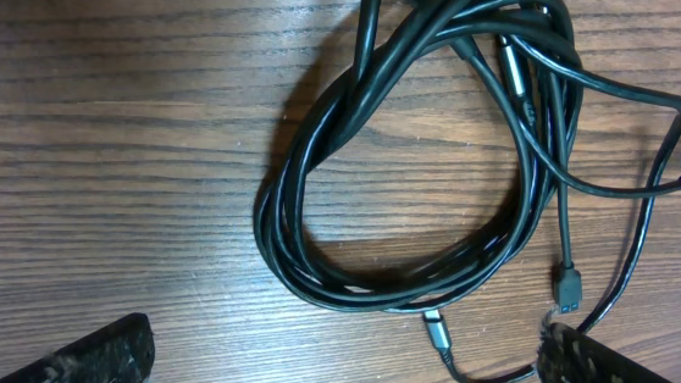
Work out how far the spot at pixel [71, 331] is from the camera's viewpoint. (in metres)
0.171 metres
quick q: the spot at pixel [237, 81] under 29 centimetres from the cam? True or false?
true
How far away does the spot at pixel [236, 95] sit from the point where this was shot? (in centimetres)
14.0 centimetres
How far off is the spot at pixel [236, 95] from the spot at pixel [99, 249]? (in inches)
3.2 inches
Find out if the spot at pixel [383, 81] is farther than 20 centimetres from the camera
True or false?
false
